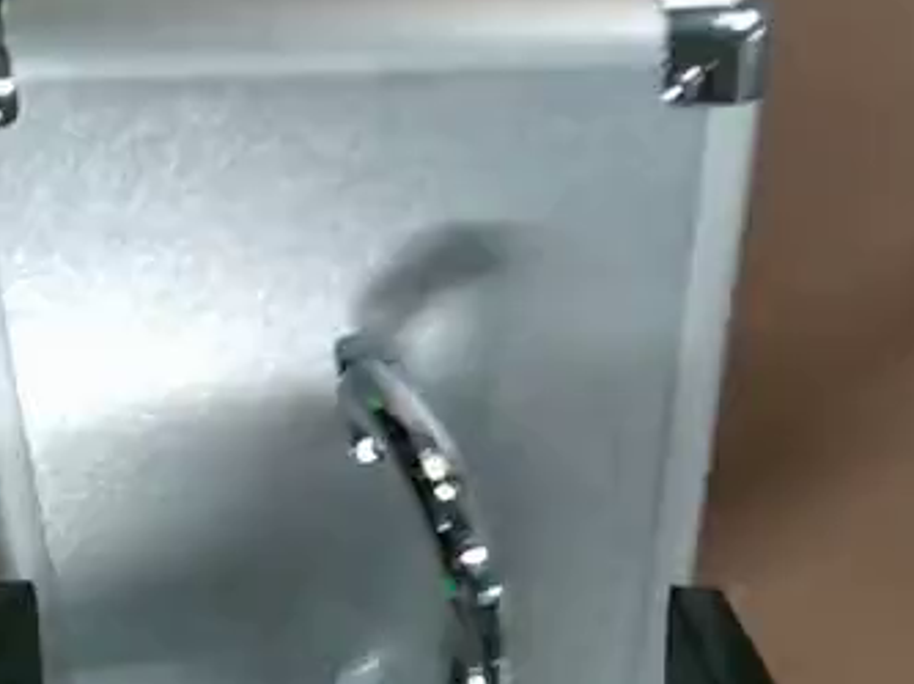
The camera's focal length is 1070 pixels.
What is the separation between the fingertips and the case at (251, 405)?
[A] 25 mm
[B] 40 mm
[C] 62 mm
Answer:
C
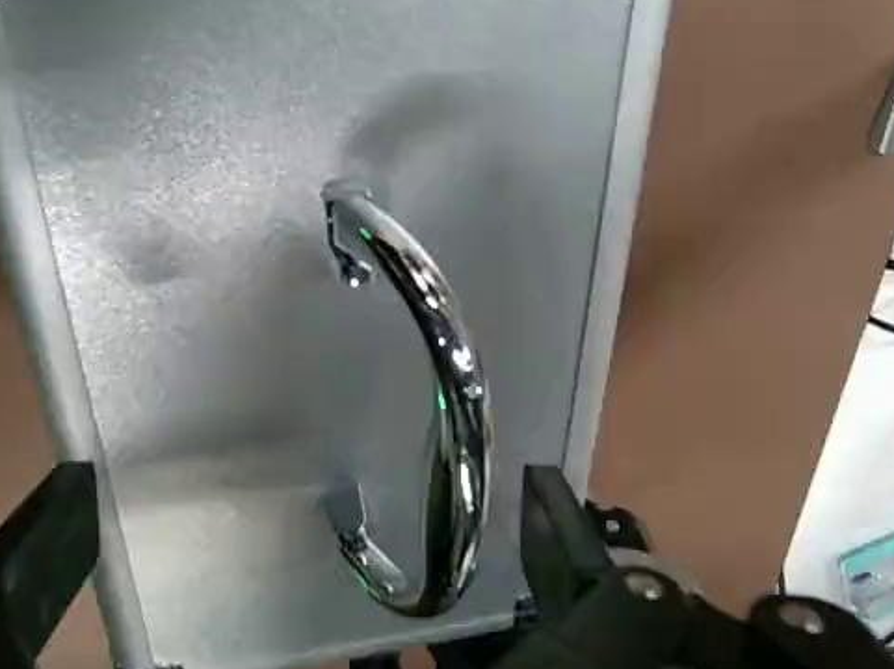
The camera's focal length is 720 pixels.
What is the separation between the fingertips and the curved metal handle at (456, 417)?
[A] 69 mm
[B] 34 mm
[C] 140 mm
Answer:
B
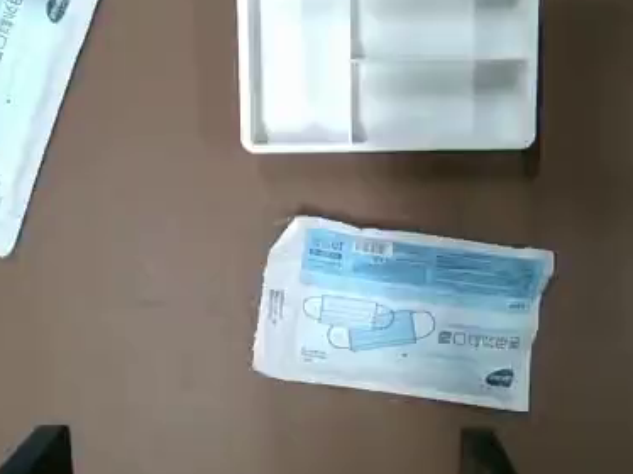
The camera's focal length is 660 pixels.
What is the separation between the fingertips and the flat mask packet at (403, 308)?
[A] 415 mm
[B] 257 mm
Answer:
A
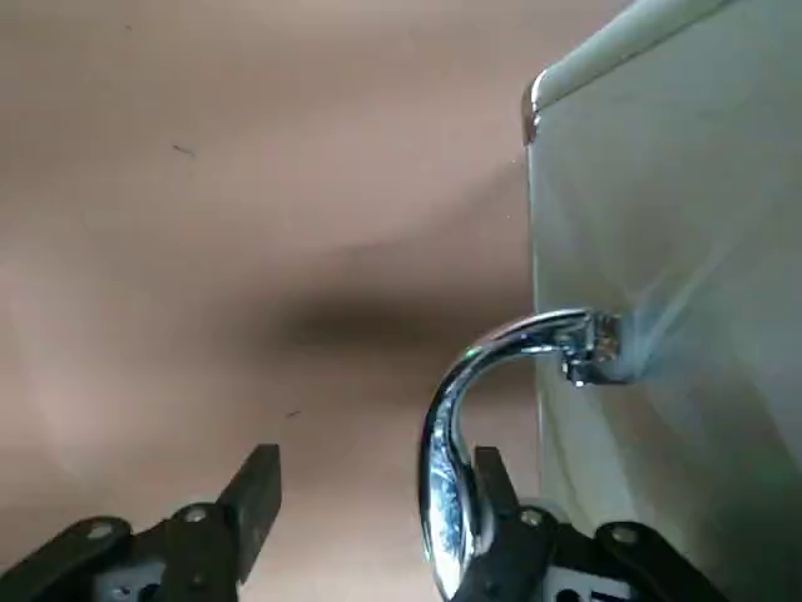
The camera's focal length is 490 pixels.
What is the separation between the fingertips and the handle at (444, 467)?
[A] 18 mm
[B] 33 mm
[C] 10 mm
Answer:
B
